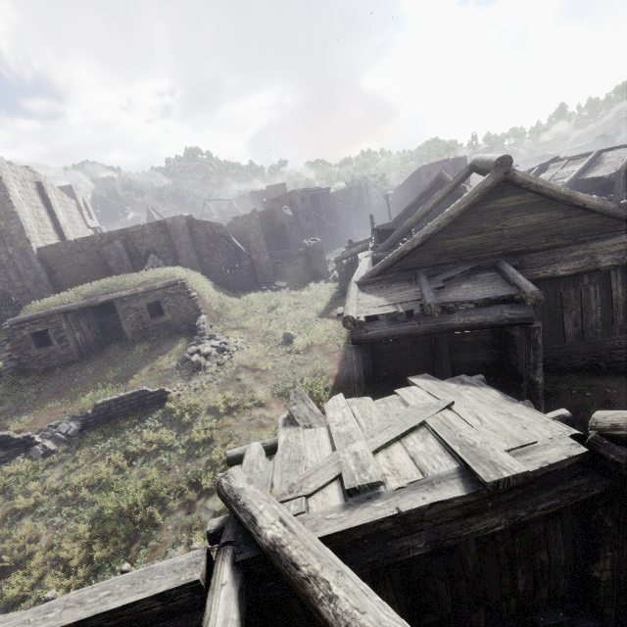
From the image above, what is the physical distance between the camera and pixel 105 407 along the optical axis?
461 inches

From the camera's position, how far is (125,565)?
21.3 feet

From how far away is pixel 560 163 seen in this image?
81.0ft

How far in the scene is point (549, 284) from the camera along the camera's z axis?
930 cm

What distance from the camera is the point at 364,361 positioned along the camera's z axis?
36.1 ft

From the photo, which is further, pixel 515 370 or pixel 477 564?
pixel 515 370

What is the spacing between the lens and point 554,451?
3.78m

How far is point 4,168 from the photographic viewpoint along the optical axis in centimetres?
2041

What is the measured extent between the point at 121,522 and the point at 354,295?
8.91m

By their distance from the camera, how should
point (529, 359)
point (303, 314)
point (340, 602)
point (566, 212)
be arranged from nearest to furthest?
point (340, 602), point (529, 359), point (566, 212), point (303, 314)

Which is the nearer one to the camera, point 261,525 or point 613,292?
point 261,525

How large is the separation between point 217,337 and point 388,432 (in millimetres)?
11845

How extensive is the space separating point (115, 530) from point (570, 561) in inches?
381

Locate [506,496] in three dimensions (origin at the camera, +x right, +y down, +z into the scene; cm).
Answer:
(229, 218, 373)

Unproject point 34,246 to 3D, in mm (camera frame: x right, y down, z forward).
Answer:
(-18976, -4569, 21344)

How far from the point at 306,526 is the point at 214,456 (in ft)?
21.8

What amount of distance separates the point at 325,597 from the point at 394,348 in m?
8.67

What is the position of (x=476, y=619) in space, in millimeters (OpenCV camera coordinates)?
(2360, 4429, 4535)

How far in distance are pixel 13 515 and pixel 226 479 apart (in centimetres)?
952

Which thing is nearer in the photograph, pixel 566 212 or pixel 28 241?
pixel 566 212

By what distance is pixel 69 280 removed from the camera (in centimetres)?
2238

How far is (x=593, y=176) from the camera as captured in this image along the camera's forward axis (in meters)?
20.9

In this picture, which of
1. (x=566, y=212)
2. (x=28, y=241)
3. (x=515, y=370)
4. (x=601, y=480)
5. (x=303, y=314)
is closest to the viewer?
(x=601, y=480)
